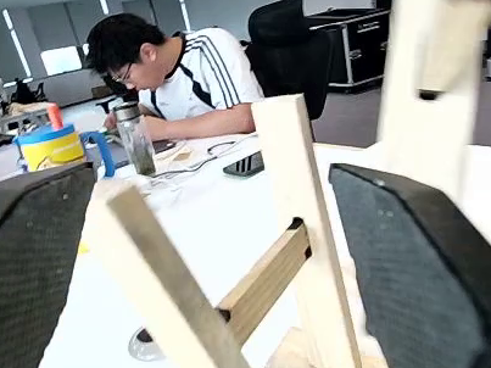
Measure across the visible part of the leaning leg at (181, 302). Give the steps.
Physical size ~ 3.2 cm
Edge pixels: (145, 326), (202, 289)
Apparent size = sqrt((202 - 145)**2 + (326 - 289)**2) = 68 px
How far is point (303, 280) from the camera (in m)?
0.276
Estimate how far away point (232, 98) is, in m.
1.081
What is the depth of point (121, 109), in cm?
82.4
